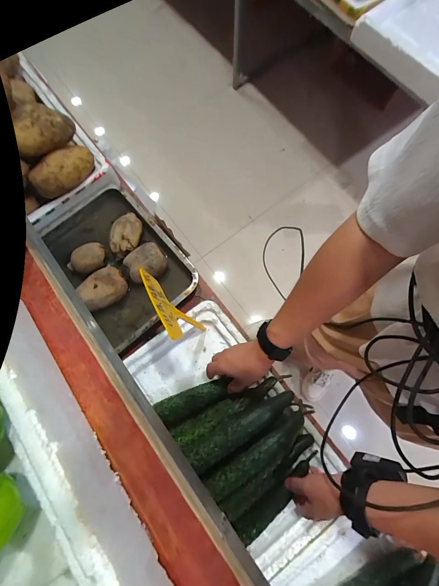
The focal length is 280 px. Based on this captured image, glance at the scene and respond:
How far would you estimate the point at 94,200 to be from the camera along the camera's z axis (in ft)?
2.097

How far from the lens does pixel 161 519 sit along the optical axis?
19.1 cm

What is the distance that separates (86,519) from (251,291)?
4.529ft

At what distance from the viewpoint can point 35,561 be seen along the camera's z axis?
0.172 meters

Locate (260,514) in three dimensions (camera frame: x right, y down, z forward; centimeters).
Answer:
(7.1, 38.4, 48.2)

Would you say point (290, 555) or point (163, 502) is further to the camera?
point (290, 555)

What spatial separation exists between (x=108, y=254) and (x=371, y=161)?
0.547 meters

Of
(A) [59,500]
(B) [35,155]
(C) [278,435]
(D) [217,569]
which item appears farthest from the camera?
(B) [35,155]

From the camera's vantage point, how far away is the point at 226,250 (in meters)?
1.463

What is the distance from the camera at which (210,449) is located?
44.1cm

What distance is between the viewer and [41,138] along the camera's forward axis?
1.810 ft

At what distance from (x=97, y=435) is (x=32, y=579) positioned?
0.082 m

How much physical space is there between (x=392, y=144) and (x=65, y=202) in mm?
619

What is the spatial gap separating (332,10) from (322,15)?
56 mm

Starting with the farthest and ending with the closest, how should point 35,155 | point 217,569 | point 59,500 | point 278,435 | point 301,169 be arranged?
point 301,169, point 35,155, point 278,435, point 217,569, point 59,500

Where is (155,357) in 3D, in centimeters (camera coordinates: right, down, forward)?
(-13.5, 13.5, 58.2)

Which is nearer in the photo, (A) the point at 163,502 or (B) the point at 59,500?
(B) the point at 59,500

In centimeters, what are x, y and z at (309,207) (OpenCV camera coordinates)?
(48.4, -46.0, 149.4)

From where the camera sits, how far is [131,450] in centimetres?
20.4

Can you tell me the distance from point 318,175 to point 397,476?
1.581 m

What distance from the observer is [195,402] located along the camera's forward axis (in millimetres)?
507

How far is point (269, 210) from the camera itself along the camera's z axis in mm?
1497

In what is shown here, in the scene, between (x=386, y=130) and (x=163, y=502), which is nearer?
(x=163, y=502)
